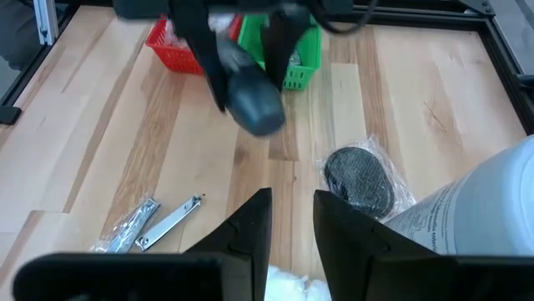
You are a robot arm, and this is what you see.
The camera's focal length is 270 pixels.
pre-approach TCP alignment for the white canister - 7.6 centimeters to the right, 1.0 centimeters down
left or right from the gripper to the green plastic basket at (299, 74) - Right
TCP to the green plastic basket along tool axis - 28.2 centimeters
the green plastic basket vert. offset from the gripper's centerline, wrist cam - 2.4 centimeters up
